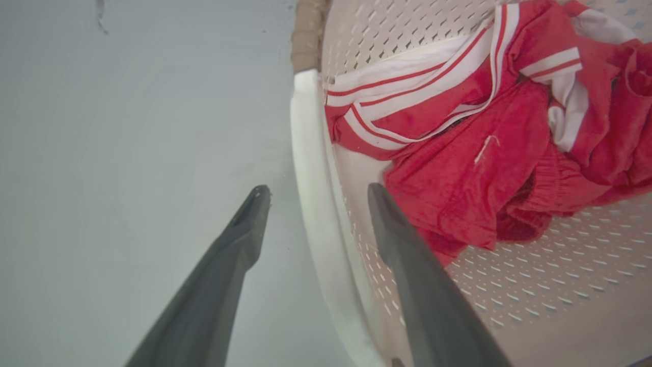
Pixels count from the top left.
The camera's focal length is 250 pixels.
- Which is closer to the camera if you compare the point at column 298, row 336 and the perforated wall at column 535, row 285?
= perforated wall at column 535, row 285
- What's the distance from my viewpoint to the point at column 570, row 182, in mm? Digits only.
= 191
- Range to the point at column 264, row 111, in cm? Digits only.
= 25.9
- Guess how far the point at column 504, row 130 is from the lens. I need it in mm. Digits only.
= 214
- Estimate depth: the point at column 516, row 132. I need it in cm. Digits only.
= 20.9
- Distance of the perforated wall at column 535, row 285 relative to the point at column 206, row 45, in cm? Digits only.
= 36.4
